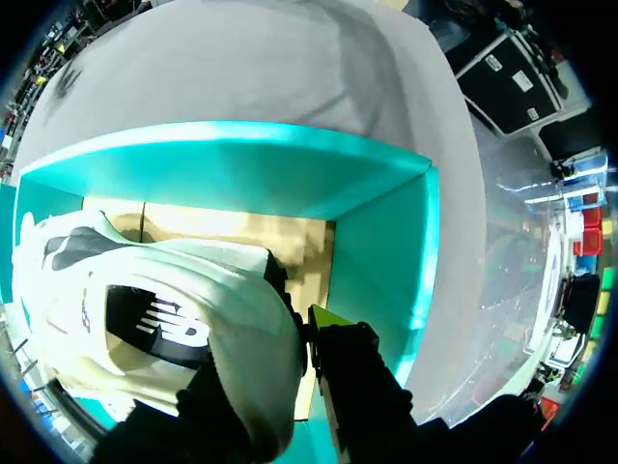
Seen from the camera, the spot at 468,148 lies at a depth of 9.7in.
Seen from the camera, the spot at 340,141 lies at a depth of 2.6in.
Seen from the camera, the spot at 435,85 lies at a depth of 9.6in.
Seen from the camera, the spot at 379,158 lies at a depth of 2.7in.
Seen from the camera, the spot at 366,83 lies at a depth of 8.8in.
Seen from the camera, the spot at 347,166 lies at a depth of 3.1in.
